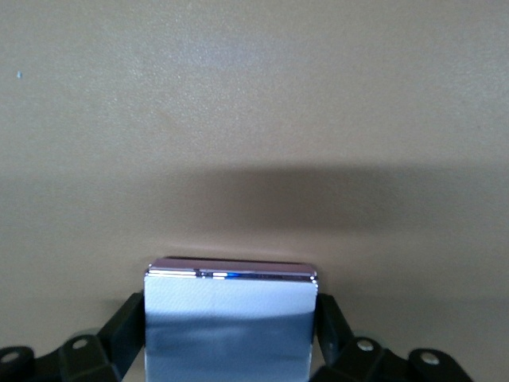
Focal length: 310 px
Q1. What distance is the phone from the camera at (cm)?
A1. It's about 13.1 centimeters away.

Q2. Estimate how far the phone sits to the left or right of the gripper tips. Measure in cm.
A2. For the phone: 0.2 centimeters left.

